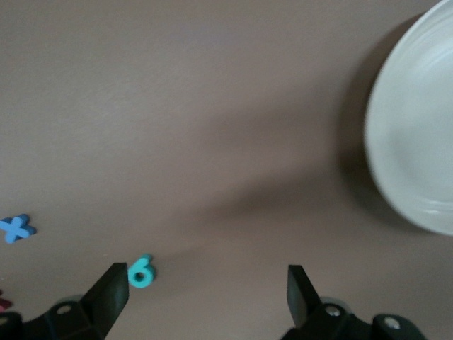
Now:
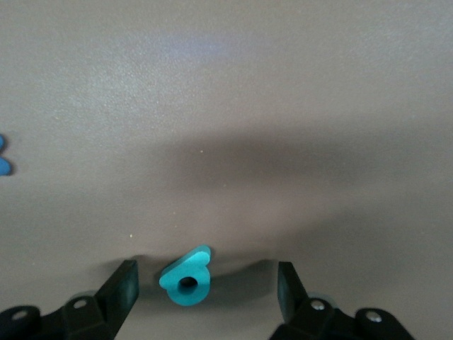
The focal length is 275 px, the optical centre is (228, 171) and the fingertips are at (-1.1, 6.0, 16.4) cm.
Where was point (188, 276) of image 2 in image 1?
[139, 271]
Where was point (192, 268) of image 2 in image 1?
[139, 267]
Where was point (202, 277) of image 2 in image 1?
[147, 271]
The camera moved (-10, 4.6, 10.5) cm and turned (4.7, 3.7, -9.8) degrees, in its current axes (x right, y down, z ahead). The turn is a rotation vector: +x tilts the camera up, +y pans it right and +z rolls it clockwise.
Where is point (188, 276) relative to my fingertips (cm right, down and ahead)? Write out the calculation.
Same point in image 1: (139, 271)
Lens distortion: small
Without the rotation = (139, 271) rotated by (-4.7, -3.7, 9.8) degrees = (97, 281)
Shift in x = 97 - 188 = -91 px
Pixels from centre = 97 - 228 = -131 px
Depth = (focal length × move right - pixels from centre × move ahead) / shift = (275 × (-10) - (-131) × 10.5) / (-91) = (-2750 - (-1375.5)) / (-91) = -1374.5 / (-91) = 15.1 cm
Right of the camera = (x - centre x) × depth / focal length = (188 - 228) × 15.1 / 275 = -2.2 cm
Down from the camera = (y - centre y) × depth / focal length = (276 - 171) × 15.1 / 275 = 5.8 cm
From the fingertips = (right, down, depth) - fingertips = (-2.2, 5.8, 15.1) - (-1.1, 6.0, 16.4) = (-1.1, -0.2, -1.3) cm
Between the fingers? yes
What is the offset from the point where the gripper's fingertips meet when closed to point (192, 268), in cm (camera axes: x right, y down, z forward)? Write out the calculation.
Same point in image 1: (139, 267)
Lens distortion: small
Without the rotation = (139, 267) rotated by (-4.7, -3.7, 9.8) degrees = (98, 277)
Shift in x = 98 - 192 = -94 px
Pixels from centre = 98 - 228 = -130 px
Depth = (focal length × move right - pixels from centre × move ahead) / shift = (275 × (-10) - (-130) × 10.5) / (-94) = (-2750 - (-1365)) / (-94) = -1385 / (-94) = 14.7 cm
Right of the camera = (x - centre x) × depth / focal length = (192 - 228) × 14.7 / 275 = -1.9 cm
Down from the camera = (y - centre y) × depth / focal length = (268 - 171) × 14.7 / 275 = 5.2 cm
From the fingertips = (right, down, depth) - fingertips = (-1.9, 5.2, 14.7) - (-1.1, 6.0, 16.4) = (-0.8, -0.8, -1.7) cm
Between the fingers? yes
